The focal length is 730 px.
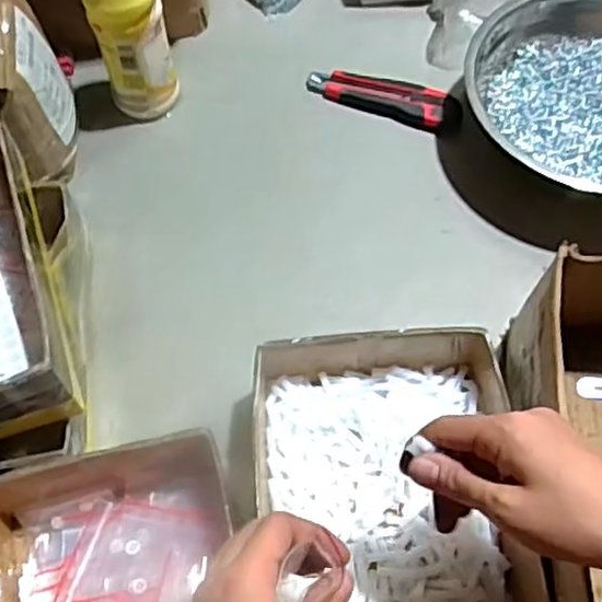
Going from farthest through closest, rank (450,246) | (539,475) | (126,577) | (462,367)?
(450,246), (462,367), (126,577), (539,475)

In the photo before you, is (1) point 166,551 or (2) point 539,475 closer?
(2) point 539,475

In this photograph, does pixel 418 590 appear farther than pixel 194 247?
No

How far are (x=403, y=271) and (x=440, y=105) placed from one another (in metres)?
0.177

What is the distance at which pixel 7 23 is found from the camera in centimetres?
58.3

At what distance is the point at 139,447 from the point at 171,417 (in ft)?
0.319

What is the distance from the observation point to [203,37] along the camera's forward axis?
792 millimetres

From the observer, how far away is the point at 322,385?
22.33 inches

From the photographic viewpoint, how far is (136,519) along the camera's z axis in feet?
1.699

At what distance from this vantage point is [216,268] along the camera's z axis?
0.685 metres

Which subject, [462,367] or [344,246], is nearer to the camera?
[462,367]

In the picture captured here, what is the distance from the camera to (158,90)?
2.341 feet

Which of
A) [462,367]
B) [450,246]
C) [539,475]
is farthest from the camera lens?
[450,246]

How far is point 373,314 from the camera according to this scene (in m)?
0.651

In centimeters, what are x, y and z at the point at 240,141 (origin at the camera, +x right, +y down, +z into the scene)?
(-6.2, -15.9, 74.4)

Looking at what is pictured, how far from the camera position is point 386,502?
534mm

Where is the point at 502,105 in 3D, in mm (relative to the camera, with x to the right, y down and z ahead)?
(187, -181, 702)

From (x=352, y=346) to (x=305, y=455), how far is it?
9.0cm

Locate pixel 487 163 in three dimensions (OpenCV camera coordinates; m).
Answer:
(0.176, -0.129, 0.710)

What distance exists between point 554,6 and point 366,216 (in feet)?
0.816

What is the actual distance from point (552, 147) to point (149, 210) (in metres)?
0.380

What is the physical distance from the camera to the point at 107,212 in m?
0.700

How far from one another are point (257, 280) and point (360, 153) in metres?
0.164
